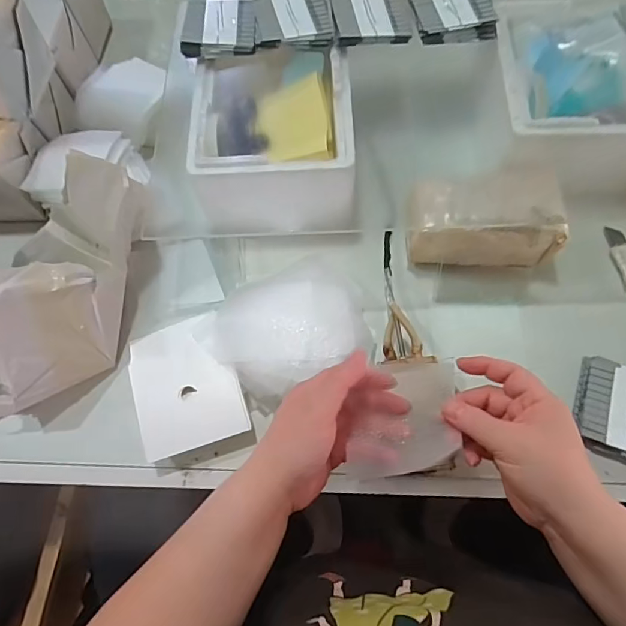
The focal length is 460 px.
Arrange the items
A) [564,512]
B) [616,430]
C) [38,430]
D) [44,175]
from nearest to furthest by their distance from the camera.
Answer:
[564,512], [616,430], [38,430], [44,175]

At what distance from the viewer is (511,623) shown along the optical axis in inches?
11.85

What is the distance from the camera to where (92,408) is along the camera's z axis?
47.7cm

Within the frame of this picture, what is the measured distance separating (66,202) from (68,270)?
0.265ft

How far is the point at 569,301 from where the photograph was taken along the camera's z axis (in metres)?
0.491

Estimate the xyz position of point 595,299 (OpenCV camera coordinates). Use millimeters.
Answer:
(299, -14, 491)

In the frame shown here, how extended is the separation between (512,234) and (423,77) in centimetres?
27.7

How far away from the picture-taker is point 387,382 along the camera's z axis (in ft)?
1.221

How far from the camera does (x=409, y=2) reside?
523mm

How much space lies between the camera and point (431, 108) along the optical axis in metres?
0.611

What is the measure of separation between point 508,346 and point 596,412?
0.097 m

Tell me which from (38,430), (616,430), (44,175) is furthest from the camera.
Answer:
(44,175)

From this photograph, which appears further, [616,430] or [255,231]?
[255,231]

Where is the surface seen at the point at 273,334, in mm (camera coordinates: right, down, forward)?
(-38, 21, 445)

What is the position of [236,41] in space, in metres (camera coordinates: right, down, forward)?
(-0.084, -0.296, 0.506)

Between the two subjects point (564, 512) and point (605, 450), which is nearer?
point (564, 512)

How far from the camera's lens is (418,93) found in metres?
0.611

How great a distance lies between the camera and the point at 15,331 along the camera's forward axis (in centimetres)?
43.0

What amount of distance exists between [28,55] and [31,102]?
46mm

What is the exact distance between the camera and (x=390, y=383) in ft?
1.219

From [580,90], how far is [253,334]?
44.1 cm

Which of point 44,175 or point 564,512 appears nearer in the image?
point 564,512

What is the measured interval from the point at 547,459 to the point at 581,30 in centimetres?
49.7
